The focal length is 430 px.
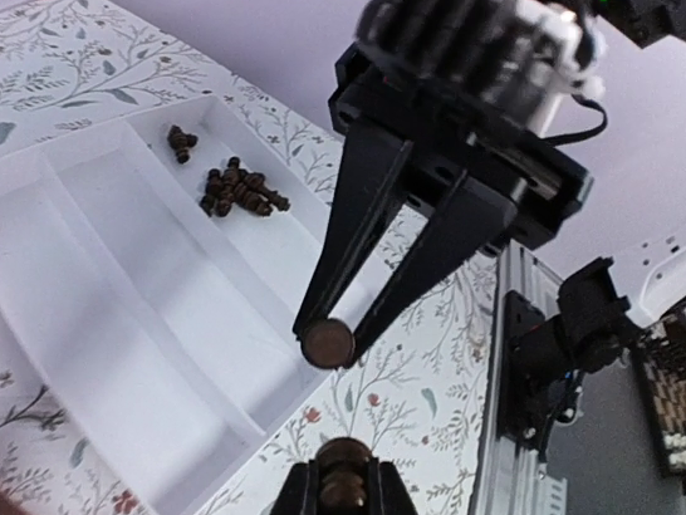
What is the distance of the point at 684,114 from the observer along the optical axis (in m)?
0.404

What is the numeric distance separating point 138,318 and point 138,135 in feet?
0.567

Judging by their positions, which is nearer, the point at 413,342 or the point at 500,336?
the point at 413,342

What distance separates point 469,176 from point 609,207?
517 millimetres

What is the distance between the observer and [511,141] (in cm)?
13.2

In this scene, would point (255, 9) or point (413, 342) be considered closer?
point (413, 342)

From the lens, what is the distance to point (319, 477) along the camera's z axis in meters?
0.084

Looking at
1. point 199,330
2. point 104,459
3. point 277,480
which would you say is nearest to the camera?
point 104,459

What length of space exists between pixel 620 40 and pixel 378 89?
1.457 feet

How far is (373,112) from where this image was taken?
136mm

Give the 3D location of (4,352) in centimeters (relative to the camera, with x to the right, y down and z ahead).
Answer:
(-20.7, 5.7, 20.1)

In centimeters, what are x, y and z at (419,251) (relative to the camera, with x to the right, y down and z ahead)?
(2.4, -0.2, 13.4)

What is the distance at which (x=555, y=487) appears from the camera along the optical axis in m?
0.359

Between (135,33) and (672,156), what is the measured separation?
2.332 feet

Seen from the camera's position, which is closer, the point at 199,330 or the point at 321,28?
the point at 199,330

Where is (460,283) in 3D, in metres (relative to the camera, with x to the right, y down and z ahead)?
(0.133, 0.029, 0.471)

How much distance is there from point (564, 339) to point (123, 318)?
0.389 meters

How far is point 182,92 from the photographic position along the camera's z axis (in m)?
0.422

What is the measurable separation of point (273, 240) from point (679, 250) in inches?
13.84

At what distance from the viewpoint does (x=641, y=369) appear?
58.9cm

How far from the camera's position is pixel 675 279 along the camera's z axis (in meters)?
0.284

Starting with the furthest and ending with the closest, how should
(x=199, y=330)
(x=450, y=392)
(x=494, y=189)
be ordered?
(x=450, y=392), (x=199, y=330), (x=494, y=189)

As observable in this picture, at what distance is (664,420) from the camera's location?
1.744 feet
